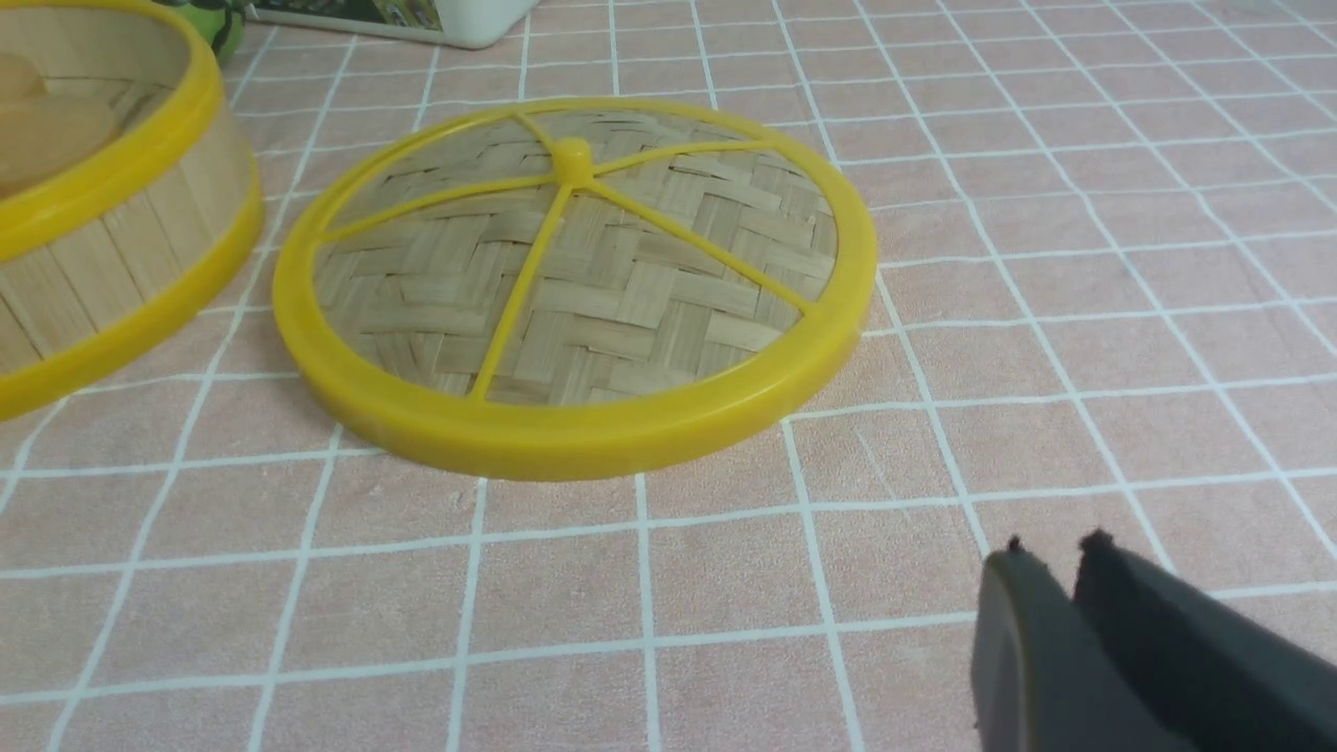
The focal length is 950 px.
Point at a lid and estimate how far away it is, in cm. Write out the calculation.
Position in the image: (564, 264)
Edge pixels: (276, 299), (871, 277)
Apparent span = sqrt((871 - 276)**2 + (299 - 277)**2) = 595 px
Physical span ~ 20.9 cm
Distance from the camera = focal length * physical span / apparent span = 950 * 20.9 / 595 = 33.4 cm
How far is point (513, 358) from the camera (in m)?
0.299
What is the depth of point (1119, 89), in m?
0.474
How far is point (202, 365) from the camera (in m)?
0.334
